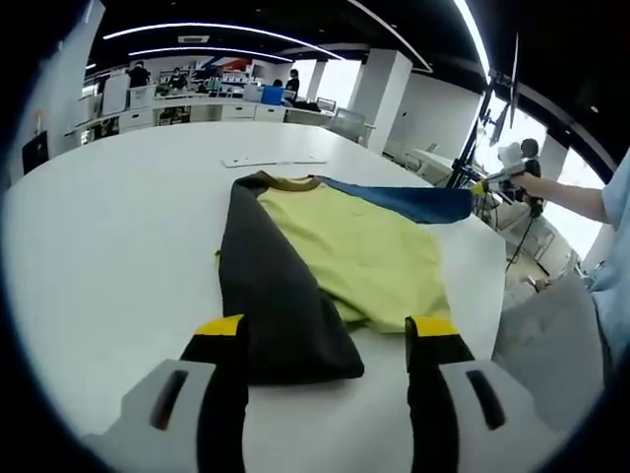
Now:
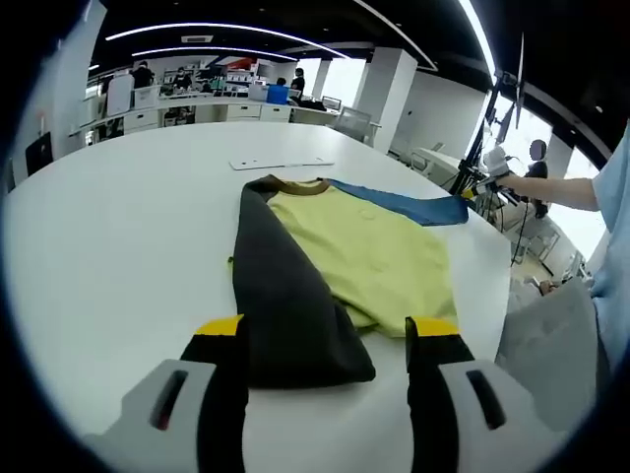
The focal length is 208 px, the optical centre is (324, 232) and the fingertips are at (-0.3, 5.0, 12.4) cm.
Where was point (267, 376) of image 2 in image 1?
[256, 372]
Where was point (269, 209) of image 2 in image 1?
[259, 204]
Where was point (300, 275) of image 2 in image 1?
[288, 269]
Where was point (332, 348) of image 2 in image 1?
[319, 343]
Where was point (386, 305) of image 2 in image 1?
[376, 301]
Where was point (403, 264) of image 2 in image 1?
[394, 260]
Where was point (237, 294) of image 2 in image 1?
[223, 288]
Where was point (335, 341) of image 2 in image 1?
[322, 336]
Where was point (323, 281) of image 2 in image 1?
[311, 275]
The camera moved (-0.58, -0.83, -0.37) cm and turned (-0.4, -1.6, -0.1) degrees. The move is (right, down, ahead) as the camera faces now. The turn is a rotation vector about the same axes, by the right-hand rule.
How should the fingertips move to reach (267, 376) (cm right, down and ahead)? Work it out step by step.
Match in image 1: (256, 372)
Lens distortion: too large to triangulate
Depth: about 12.3 cm
Right of the camera: about -4.2 cm
Down from the camera: about 10.7 cm
From the fingertips = (right, down, depth) - fingertips = (-4.2, 10.7, 12.3) - (-0.3, 5.0, 12.4) = (-3.9, 5.7, -0.1) cm
Is that point where the fingertips would close? no
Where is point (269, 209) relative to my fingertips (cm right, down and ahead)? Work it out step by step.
Match in image 1: (259, 204)
Lens distortion: small
Corrected for the turn = (259, 204) rotated by (0.4, 1.6, 0.1) degrees = (265, 203)
Disparity in y = 203 - 209 = -6 px, too small to triangulate
Depth: about 28.7 cm
Right of the camera: about -7.8 cm
Down from the camera: about -3.2 cm
From the fingertips = (right, down, depth) - fingertips = (-7.8, -3.2, 28.7) - (-0.3, 5.0, 12.4) = (-7.5, -8.2, 16.3) cm
Is that point where the fingertips would close? no
